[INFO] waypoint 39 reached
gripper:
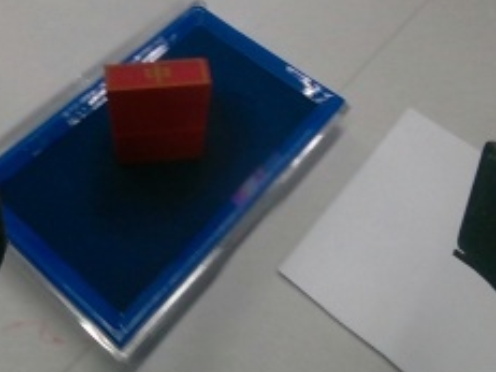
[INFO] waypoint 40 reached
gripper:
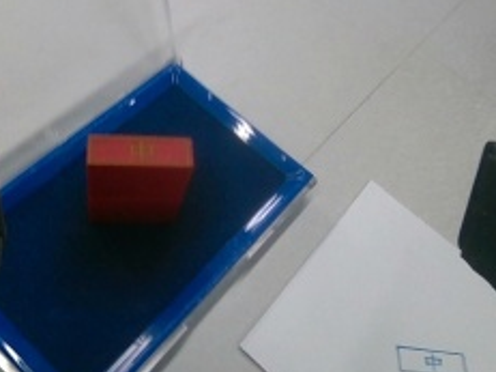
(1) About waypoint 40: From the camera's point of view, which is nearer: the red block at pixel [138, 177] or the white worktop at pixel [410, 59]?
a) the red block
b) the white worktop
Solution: a
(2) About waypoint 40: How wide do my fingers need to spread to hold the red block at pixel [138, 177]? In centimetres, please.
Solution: 3cm
